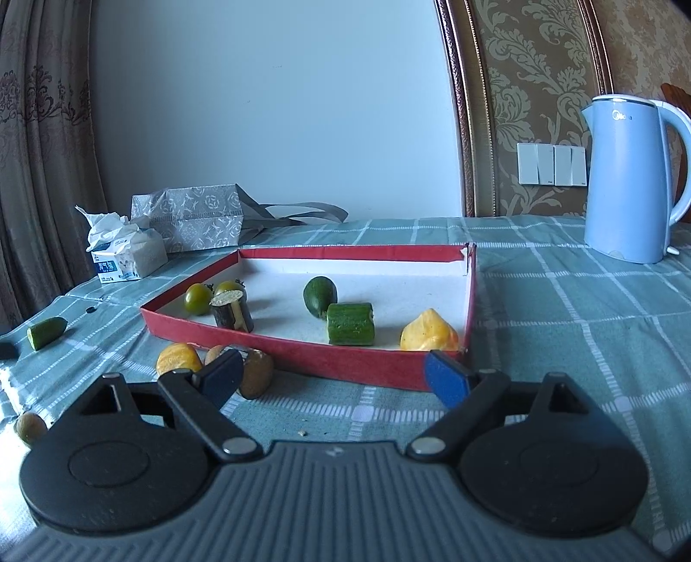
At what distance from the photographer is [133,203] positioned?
602mm

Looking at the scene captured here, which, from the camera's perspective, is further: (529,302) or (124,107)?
(124,107)

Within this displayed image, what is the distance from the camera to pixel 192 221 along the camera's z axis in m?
0.580

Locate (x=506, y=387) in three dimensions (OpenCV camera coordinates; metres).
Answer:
(0.048, 0.031, 0.076)

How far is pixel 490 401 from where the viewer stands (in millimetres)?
70

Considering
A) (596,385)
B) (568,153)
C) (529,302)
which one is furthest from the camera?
(568,153)

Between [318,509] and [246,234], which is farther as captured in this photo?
[246,234]

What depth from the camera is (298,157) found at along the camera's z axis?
78.5 centimetres

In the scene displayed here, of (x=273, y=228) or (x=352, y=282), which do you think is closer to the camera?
(x=352, y=282)

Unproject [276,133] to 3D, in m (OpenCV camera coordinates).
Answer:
(-0.150, -0.371, 0.776)

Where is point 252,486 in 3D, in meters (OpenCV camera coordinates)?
(-0.014, 0.036, 0.045)

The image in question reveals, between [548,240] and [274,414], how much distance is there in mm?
442

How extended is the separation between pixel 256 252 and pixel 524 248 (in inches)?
14.78

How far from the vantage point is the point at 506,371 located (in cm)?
19.4

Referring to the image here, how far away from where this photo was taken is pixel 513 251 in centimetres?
38.7

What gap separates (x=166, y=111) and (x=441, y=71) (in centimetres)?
81.8

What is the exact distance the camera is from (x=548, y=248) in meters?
0.377

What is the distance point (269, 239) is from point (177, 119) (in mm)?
605

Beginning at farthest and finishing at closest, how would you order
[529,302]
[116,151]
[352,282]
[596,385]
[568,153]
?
[116,151]
[568,153]
[352,282]
[529,302]
[596,385]

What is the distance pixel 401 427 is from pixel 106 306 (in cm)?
45.5

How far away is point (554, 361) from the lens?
190 mm

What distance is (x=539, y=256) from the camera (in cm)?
35.9

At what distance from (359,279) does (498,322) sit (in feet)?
0.544
